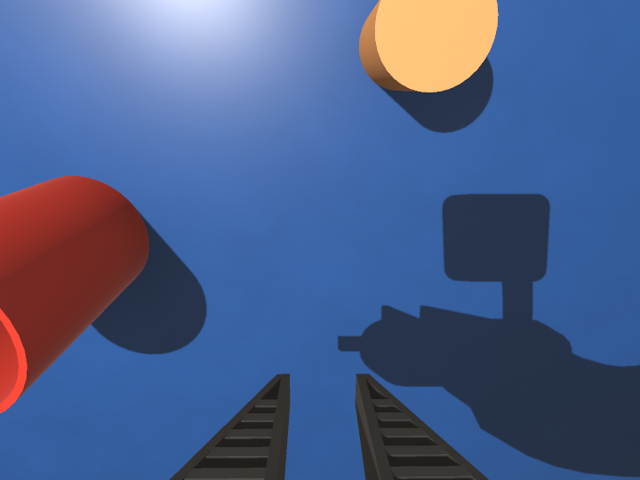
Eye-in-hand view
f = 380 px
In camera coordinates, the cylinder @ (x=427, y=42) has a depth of 0.137 metres.
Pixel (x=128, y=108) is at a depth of 0.207 metres.
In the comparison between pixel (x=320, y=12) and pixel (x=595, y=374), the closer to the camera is pixel (x=320, y=12).
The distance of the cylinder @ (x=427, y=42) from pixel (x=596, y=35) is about 0.119 metres.
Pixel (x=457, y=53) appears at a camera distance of 0.138 metres.
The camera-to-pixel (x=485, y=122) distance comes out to 0.208 metres.
